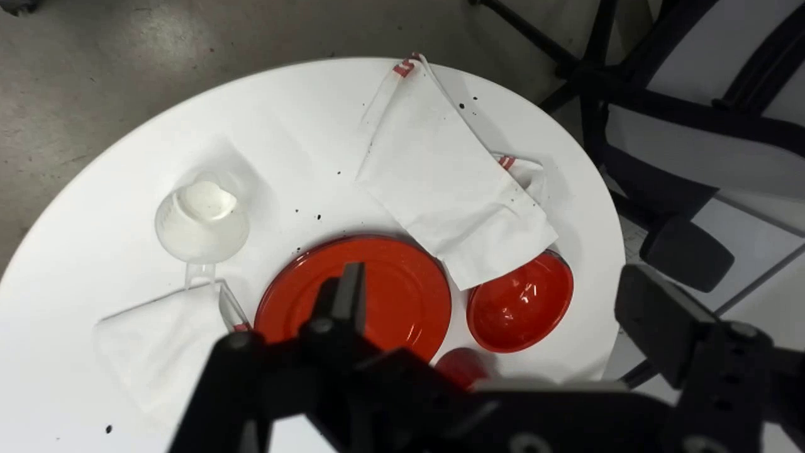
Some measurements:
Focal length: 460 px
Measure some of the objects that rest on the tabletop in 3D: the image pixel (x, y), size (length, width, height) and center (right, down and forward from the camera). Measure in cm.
- clear plastic measuring cup: [203, 223], [13.4, 7.9, 6.7], [-21.4, 1.1, 47.5] cm
- white cloth towel: [422, 162], [25.8, 13.5, 7.3], [4.9, -4.6, 53.2] cm

